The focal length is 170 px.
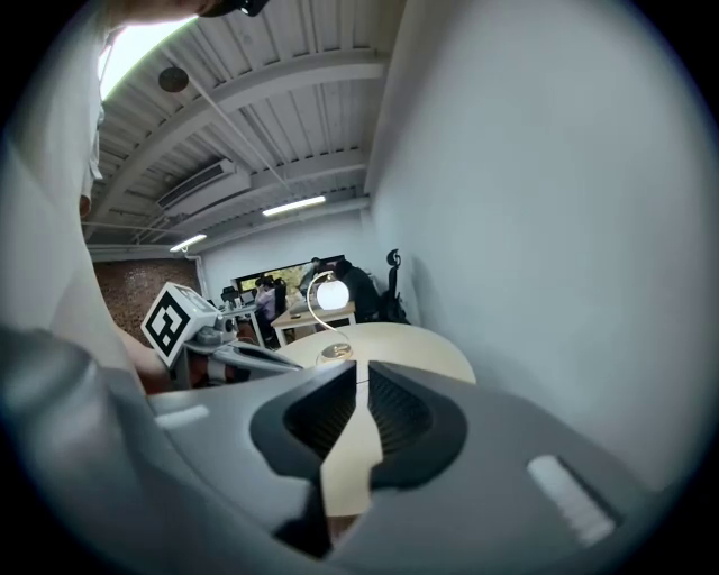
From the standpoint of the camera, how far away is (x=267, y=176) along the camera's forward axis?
7.255 feet

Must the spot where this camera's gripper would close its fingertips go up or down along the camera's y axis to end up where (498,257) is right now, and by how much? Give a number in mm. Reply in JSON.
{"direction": "up", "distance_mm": 174}

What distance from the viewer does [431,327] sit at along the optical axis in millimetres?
1554

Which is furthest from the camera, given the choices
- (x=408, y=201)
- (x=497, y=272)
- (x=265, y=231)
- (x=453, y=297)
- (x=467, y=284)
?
(x=265, y=231)

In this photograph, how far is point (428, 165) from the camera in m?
0.994

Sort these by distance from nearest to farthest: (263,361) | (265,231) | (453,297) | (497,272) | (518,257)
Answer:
(263,361) < (518,257) < (497,272) < (453,297) < (265,231)

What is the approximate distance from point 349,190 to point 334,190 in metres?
0.363

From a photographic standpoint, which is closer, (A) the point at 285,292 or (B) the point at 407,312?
(B) the point at 407,312

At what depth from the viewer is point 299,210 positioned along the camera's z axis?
340.4 cm

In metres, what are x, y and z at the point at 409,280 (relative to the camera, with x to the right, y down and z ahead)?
(0.573, -0.052, 1.972)

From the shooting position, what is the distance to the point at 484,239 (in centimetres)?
70.3

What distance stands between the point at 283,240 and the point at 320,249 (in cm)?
95.6

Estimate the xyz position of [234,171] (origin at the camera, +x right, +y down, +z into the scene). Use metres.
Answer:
(-1.667, -1.490, 1.676)

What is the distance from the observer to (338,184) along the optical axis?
3.363 metres

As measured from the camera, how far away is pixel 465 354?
40.12 inches

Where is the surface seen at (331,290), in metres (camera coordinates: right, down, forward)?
(-0.116, 0.023, 0.669)

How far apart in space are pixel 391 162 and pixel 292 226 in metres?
2.950

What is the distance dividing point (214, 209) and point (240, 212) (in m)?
1.150

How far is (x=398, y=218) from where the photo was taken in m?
1.903

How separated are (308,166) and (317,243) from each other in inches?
74.30

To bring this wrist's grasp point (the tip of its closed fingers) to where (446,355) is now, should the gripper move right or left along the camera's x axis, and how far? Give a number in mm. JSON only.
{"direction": "right", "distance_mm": 344}

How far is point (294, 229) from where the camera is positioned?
382.6 centimetres

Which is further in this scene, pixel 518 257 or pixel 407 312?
pixel 407 312

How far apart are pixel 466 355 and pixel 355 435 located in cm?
99.2

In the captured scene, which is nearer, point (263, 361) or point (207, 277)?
point (263, 361)

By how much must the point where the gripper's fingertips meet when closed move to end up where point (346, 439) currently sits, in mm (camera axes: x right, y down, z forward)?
(-30, 343, 237)

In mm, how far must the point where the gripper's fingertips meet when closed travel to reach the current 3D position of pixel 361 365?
622
